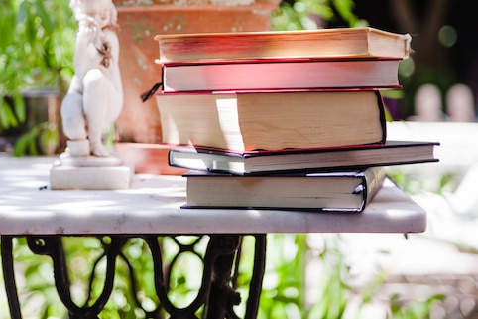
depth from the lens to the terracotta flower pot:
1296 mm
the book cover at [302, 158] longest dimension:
233 mm
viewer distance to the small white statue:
1187 mm
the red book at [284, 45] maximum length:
217 mm
